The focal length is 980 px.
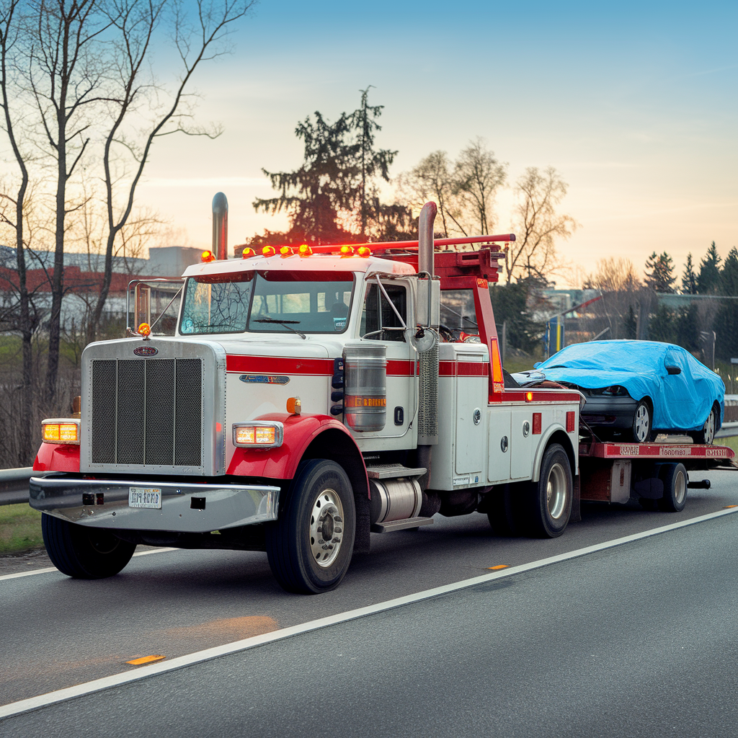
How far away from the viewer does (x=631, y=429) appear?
41.0 ft

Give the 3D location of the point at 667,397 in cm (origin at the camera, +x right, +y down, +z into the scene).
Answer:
(403, 38, 1318)

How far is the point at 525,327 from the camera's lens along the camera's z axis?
60.2 metres

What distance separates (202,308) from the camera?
28.4 ft

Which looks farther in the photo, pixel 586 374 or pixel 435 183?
pixel 435 183

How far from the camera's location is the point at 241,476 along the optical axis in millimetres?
7051

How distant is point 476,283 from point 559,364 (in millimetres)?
3681

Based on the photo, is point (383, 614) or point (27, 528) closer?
point (383, 614)

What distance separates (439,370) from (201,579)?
282cm

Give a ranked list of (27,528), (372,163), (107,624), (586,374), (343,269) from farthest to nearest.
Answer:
1. (372,163)
2. (586,374)
3. (27,528)
4. (343,269)
5. (107,624)

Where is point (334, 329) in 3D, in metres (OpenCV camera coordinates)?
(-0.29, -0.33, 8.14)

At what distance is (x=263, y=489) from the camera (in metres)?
6.73

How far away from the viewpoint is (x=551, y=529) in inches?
413

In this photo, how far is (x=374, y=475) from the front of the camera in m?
7.94

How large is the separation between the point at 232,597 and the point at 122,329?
836 inches

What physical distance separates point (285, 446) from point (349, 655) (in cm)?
173

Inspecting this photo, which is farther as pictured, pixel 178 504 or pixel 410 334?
pixel 410 334

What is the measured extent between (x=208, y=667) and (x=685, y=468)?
30.6 feet

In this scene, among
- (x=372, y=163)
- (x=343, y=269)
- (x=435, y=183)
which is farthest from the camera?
(x=435, y=183)

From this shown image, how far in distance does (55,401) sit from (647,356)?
13251 millimetres

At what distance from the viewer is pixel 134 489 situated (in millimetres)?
6945

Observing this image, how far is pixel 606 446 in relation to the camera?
11.6 meters

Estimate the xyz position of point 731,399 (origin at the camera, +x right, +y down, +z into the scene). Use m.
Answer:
(15.65, 1.32, 42.22)
